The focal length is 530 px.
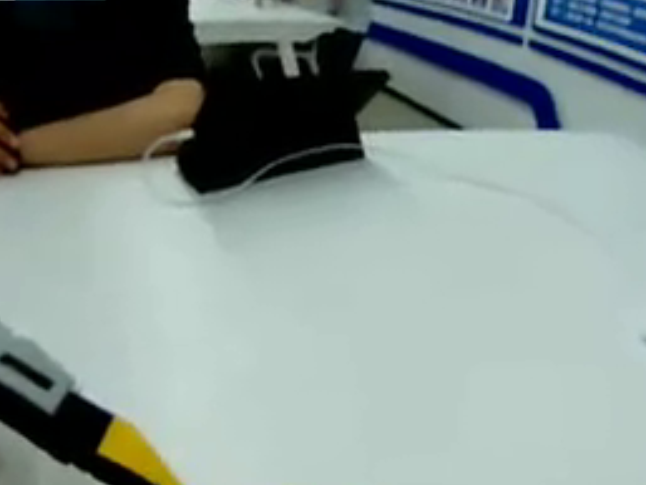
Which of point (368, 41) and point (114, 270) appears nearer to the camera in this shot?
point (114, 270)

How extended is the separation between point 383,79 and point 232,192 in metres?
0.218

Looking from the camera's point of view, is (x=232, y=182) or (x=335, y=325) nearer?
(x=335, y=325)

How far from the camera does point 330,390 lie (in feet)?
1.038

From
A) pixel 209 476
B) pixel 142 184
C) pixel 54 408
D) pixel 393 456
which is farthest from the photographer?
pixel 142 184

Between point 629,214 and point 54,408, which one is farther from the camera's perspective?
point 629,214

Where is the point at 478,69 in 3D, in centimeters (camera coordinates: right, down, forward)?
(96.3, -106.4, 302.8)

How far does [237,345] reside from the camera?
0.344m

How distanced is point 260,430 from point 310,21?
1.971 metres

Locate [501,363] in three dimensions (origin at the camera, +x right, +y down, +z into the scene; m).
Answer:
(0.126, 0.084, 0.350)

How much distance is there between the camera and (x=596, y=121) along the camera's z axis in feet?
7.469

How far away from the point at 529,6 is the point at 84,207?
273.7 cm

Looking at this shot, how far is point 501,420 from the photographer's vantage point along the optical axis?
303 mm

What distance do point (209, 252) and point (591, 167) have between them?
24.68 inches

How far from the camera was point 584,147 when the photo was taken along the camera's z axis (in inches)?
33.46

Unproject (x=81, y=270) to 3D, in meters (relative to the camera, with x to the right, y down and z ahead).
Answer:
(-0.196, 0.022, 0.399)

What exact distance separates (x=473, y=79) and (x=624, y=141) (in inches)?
91.54

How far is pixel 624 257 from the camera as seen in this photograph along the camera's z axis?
0.509m

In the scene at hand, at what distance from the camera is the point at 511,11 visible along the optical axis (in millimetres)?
2640

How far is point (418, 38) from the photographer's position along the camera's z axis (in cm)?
354.6

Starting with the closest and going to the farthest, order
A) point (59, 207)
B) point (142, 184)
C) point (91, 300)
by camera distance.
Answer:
point (91, 300) → point (59, 207) → point (142, 184)

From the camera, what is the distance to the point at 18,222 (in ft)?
1.489

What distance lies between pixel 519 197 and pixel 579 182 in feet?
0.495
